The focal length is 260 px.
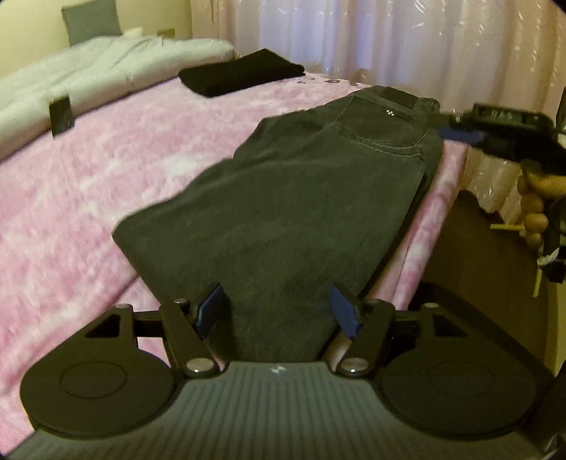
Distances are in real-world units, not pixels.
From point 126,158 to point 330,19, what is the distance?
4.102ft

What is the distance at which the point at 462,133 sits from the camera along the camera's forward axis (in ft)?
0.645

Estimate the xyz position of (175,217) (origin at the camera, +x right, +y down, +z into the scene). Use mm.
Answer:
(-102, -14, 242)

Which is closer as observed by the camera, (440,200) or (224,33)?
(440,200)

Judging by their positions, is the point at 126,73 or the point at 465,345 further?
the point at 126,73

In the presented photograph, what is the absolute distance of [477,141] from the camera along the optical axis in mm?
192

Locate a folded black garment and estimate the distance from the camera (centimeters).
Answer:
[244, 73], 65.1 centimeters

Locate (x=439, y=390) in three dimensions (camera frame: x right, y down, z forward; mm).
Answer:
(38, 38, 47)

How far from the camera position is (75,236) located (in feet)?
0.808

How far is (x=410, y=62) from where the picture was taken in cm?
90.3

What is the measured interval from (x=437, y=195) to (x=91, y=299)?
40.0 cm

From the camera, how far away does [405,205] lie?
24.7 cm

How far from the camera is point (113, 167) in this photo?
0.357 m

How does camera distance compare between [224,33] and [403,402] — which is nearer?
[403,402]

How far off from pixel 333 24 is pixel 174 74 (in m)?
0.842

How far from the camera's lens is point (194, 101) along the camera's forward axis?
23.03 inches

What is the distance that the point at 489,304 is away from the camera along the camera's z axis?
769mm

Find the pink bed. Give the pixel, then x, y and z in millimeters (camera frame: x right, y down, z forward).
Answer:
(106, 170), at (-282, -100, 350)

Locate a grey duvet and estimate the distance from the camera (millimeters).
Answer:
(106,67), 719 millimeters

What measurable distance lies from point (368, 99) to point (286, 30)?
46.16 inches
